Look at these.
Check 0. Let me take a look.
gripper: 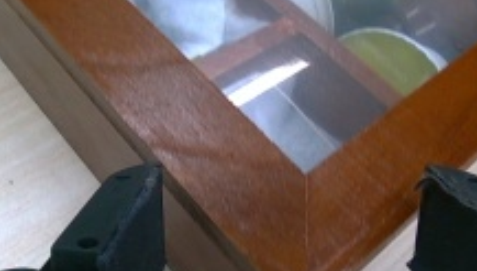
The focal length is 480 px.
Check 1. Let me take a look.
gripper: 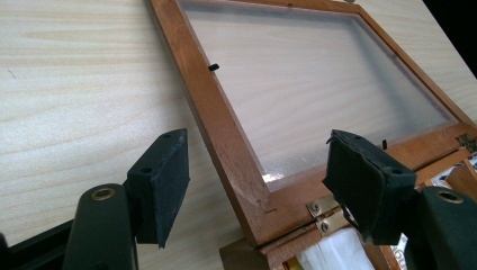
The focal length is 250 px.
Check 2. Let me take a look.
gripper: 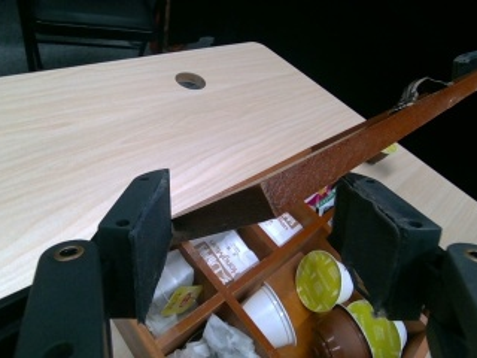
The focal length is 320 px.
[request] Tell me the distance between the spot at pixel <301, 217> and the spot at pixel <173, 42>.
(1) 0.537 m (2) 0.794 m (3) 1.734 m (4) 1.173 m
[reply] (3)
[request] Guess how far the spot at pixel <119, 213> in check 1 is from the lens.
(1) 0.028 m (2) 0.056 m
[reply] (2)
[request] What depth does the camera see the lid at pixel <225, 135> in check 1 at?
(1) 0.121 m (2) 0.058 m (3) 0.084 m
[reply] (1)
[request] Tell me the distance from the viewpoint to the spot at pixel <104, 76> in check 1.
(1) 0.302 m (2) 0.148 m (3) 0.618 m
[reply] (2)
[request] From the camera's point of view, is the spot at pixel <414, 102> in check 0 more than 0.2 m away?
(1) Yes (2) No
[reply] (2)
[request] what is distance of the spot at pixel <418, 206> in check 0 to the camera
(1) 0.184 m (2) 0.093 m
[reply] (2)
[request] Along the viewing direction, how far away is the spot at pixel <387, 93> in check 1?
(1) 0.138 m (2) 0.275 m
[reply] (2)
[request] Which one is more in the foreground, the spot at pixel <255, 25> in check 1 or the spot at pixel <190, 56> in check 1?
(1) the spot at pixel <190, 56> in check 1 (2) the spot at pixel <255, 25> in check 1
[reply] (1)
